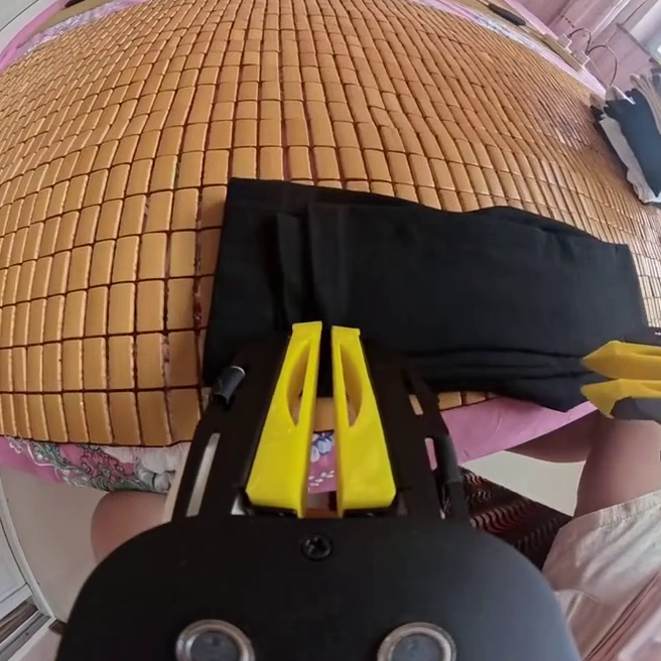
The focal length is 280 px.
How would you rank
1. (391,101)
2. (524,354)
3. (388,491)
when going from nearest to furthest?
(388,491)
(524,354)
(391,101)

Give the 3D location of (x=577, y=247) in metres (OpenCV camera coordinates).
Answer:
(0.323, -0.106, 0.276)

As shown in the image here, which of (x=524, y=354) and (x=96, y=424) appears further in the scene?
(x=524, y=354)

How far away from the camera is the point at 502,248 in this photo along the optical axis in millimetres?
249

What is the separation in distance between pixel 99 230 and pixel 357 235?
0.251m

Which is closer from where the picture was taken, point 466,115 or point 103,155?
point 103,155

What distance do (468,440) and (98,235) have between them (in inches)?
16.75

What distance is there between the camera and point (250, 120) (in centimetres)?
26.3

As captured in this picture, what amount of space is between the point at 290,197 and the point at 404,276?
0.118 metres

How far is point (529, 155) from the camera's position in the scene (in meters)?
0.336

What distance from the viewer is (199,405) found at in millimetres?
204

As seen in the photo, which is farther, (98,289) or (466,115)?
(466,115)

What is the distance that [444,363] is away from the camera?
223 millimetres

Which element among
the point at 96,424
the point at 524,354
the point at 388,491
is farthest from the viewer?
the point at 524,354

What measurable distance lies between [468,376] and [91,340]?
332mm

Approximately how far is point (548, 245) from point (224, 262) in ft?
1.134

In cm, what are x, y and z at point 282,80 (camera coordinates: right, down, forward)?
(-6.4, -33.6, 29.0)

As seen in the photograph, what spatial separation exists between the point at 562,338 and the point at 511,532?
1.269 ft

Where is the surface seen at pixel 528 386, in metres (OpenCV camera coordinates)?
(0.192, 0.055, 0.234)

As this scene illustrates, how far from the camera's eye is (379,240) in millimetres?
228

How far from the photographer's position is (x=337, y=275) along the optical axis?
0.216m

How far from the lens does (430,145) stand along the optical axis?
30.0cm

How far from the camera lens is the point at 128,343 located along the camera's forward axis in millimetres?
205
